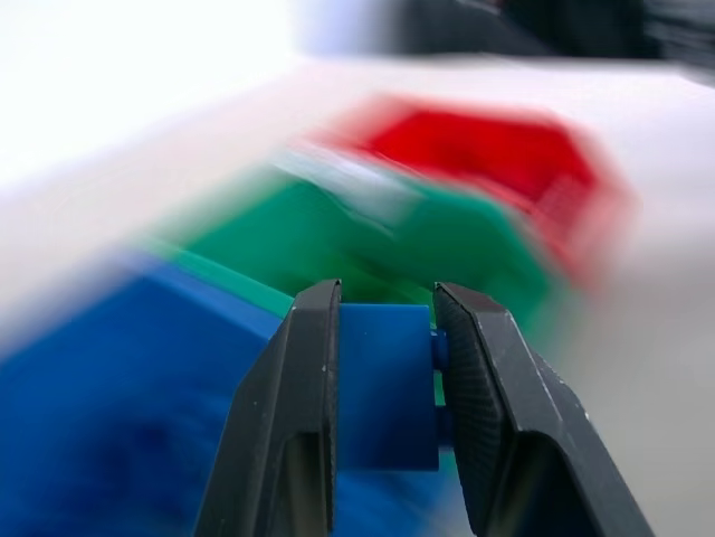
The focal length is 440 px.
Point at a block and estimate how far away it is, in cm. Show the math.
Position in the image: (384, 386)
Opposite edges: (390, 469), (393, 304)
Size in the image = √((393 - 390)² + (469 - 304)²) = 165 px
Physical size ≈ 3.1 cm
Distance from the camera = focal length × physical size / size in the image = 440 × 3.1 / 165 = 8.3 cm
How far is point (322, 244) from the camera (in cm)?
27.0
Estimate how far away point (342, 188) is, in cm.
26.1
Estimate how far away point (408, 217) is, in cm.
24.7
